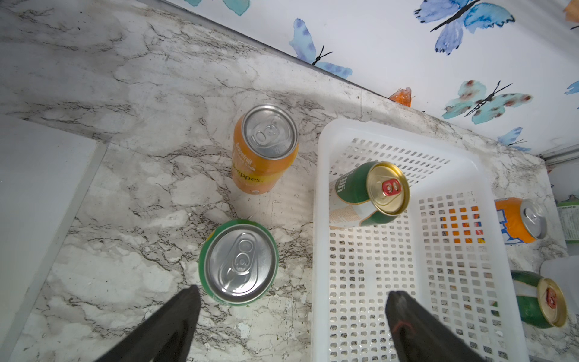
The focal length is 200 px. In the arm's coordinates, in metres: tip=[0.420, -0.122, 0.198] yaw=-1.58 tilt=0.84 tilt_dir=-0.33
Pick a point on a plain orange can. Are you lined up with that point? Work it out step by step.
Plain orange can: at (264, 150)
Where the gripper would land, going straight down: (263, 282)
Gap right in the image ~ -0.004 m
Gap up in the image ~ 0.102 m
Image right, in the arm's axes = (cos(yaw), sin(yaw)) = (cos(-1.58), sin(-1.58)) = (-0.009, -1.000)
Image up, in the arm's axes = (-sin(yaw), cos(yaw)) = (1.000, -0.009)
Move = gap right * image right + gap up * image up = -0.004 * (-0.009, -1.000) + 0.102 * (1.000, -0.009) = (0.102, 0.003) m
Target = tip + move = (0.420, -0.122) + (0.102, 0.003) = (0.522, -0.119) m
Distance to move = sqrt(0.102**2 + 0.003**2) = 0.102 m
Lined up (within 0.02 m)? 0.102 >= 0.02, so no
